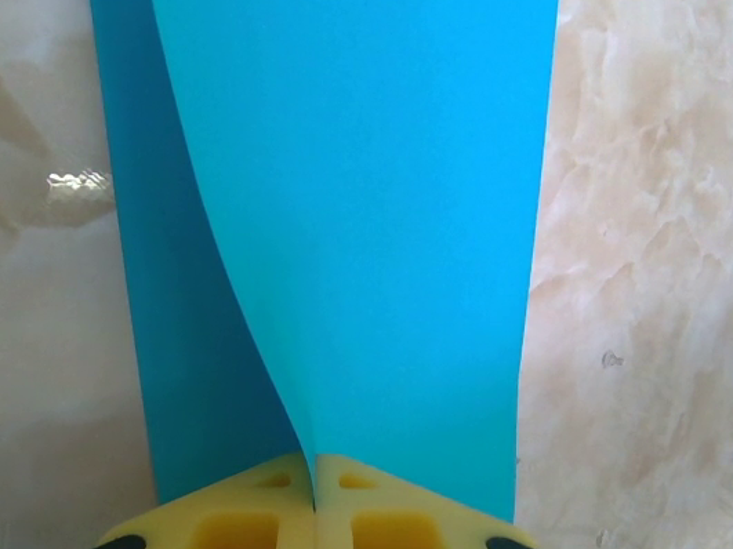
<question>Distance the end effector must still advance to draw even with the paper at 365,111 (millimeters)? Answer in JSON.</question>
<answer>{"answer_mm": 32}</answer>
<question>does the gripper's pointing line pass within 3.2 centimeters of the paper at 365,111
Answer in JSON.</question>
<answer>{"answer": false}</answer>
